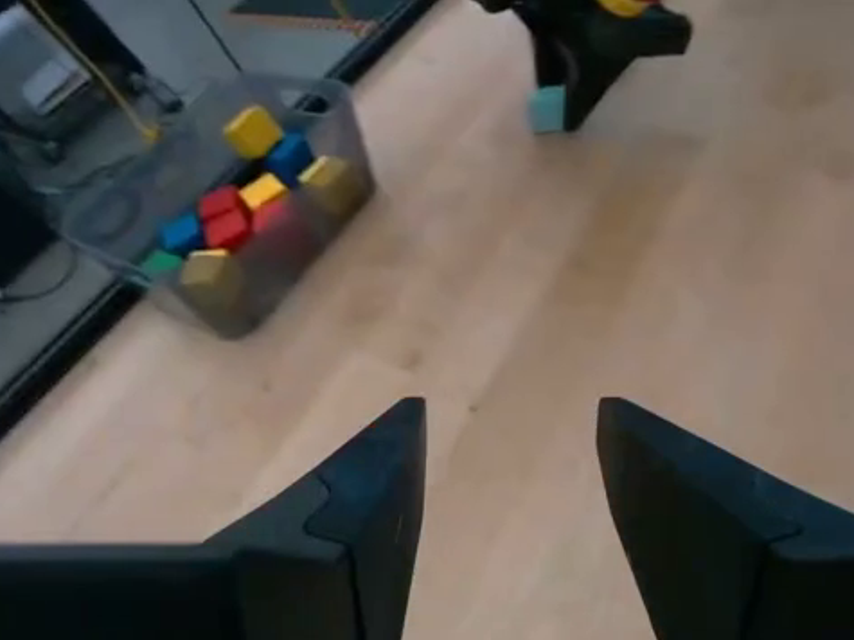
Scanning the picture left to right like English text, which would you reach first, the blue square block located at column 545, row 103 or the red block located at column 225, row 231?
The red block.

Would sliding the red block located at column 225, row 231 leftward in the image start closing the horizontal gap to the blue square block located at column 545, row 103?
No.

